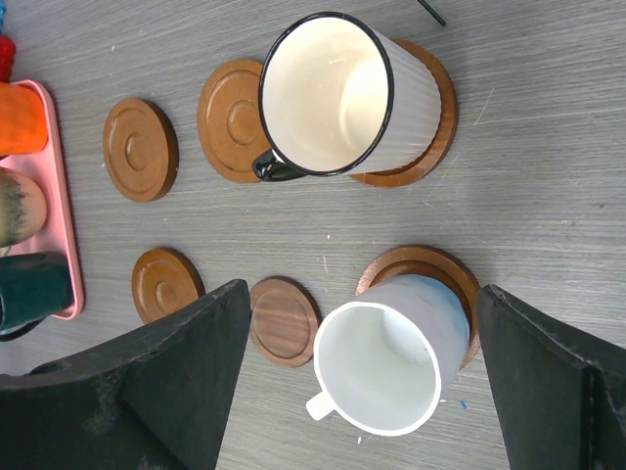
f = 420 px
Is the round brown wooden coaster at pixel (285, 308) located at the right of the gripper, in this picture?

no

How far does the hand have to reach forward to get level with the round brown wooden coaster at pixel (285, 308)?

12.7 cm

